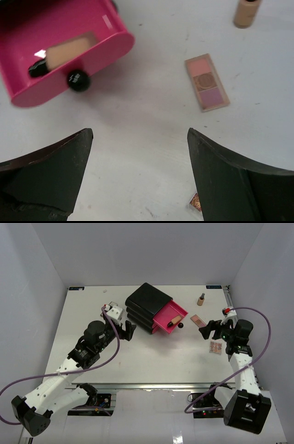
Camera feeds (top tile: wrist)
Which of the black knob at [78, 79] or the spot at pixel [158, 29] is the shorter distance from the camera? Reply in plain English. Between the black knob at [78, 79] and the spot at pixel [158, 29], the one closer to the camera is the black knob at [78, 79].
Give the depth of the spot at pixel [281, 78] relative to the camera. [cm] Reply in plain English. Measured from the camera, the spot at pixel [281, 78] is 29.8 cm away.
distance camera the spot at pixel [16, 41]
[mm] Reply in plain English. The spot at pixel [16, 41] appears at a camera distance of 264 mm.
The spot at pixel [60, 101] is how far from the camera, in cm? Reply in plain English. Looking through the camera, the spot at pixel [60, 101] is about 38.2 cm away.
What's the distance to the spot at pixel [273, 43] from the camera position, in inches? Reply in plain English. The spot at pixel [273, 43] appears at a camera distance of 12.6 in.
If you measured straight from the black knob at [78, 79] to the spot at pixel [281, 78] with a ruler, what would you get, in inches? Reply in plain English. As the crow flies, the black knob at [78, 79] to the spot at pixel [281, 78] is 12.6 in.
